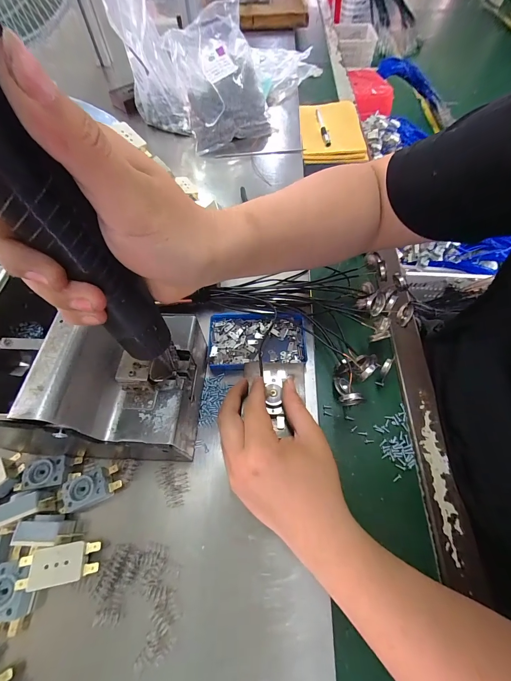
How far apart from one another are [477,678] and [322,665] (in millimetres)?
98

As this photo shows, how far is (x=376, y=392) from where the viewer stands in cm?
33.9

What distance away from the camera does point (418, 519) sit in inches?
10.86

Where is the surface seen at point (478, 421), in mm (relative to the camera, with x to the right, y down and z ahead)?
(229, 84, 294)

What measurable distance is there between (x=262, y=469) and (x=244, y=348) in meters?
0.158

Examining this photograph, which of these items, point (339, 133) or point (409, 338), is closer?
point (409, 338)

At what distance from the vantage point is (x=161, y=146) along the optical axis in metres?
0.630

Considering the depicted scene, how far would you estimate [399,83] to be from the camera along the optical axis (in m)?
1.996

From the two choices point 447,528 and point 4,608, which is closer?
point 4,608

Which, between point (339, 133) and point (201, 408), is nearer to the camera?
point (201, 408)

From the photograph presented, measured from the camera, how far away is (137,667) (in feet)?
0.687

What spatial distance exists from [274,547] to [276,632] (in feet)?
0.175

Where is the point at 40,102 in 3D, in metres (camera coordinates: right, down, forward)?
(-0.067, -0.074, 0.089)

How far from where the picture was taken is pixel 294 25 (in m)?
0.906

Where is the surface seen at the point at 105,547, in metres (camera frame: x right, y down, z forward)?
(-0.133, 0.184, 0.254)

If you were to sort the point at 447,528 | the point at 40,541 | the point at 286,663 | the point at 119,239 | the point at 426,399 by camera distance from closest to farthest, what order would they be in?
the point at 119,239, the point at 286,663, the point at 40,541, the point at 447,528, the point at 426,399

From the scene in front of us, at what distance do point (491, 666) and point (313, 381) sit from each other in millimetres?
229

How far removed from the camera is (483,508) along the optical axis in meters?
0.273

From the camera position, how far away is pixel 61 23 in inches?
28.43

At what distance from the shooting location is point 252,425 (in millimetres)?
231

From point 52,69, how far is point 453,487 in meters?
1.244

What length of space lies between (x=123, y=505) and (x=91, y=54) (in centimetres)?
112.6

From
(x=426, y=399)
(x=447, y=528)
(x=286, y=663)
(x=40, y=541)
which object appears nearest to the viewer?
(x=286, y=663)
